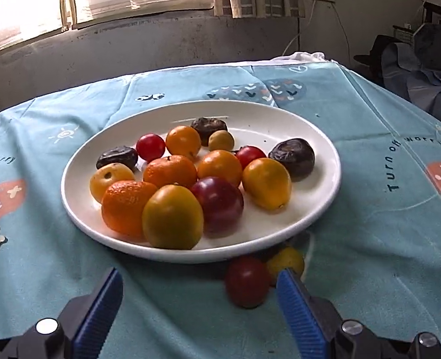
The white plate at (324, 201) is how far from the camera? Roughly is fine. Write numbers in words. Answer: Seven inches.
Tell me which of the surface at (379, 31) and the surface at (19, 277) is more distant from the lens. Answer: The surface at (379, 31).
Camera-to-surface at (82, 198) range? Roughly is fine. Write numbers in words. Answer: Nine inches.
need distance the surface at (76, 120) to the white plate at (324, 201)
Roughly is fine. Write numbers in words. Answer: Fourteen inches.
More than 3 inches between the camera and the surface at (348, 272)? Write 1 for yes and 0 for no. Answer: 1
Determine the distance from the surface at (178, 30) to the surface at (348, 272). Roughly is fine. Write numbers in words. Answer: Forty-one inches.
How far off is the surface at (76, 120) from whoever took this picture? Roughly is fine. Write numbers in words. Answer: Fifteen inches.
